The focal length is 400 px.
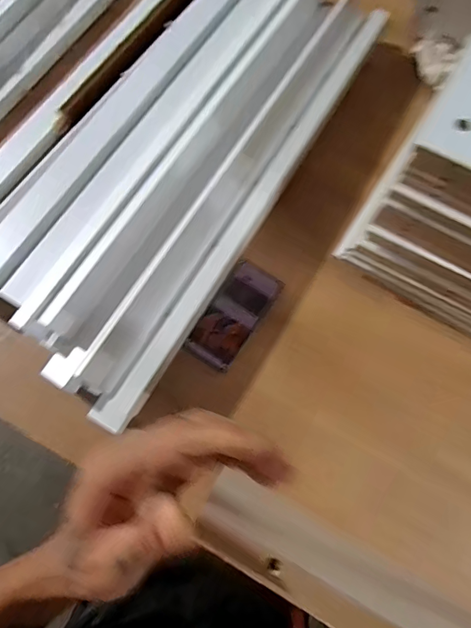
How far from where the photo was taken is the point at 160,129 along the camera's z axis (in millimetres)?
607

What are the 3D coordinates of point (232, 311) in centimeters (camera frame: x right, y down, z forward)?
(-0.4, -0.4, 59.7)

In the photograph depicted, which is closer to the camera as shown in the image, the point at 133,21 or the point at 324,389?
the point at 324,389

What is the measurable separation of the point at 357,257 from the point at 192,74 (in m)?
0.398

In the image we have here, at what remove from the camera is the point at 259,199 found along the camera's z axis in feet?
1.912

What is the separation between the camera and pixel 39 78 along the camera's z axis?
748 millimetres

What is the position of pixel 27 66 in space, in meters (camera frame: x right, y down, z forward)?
(-0.382, -0.456, 0.738)

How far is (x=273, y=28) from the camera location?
0.671 m

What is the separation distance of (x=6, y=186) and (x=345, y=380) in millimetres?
617

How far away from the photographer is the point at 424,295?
567mm

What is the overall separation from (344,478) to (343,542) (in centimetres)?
7.3

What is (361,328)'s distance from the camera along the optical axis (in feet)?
1.867

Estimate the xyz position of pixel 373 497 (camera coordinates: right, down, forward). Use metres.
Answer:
(0.169, 0.225, 0.492)

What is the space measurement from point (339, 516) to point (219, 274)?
1.129ft

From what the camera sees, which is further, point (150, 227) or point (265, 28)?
point (265, 28)

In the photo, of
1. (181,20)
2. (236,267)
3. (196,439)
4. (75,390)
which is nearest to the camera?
(196,439)

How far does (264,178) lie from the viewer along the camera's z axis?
59.2 cm

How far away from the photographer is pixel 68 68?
29.97 inches

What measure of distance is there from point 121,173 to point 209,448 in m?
0.504

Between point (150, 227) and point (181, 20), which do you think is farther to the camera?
point (181, 20)

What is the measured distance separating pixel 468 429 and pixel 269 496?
25.6cm

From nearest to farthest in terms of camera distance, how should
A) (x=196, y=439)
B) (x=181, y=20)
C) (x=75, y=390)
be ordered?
1. (x=196, y=439)
2. (x=75, y=390)
3. (x=181, y=20)

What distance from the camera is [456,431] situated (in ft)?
1.590
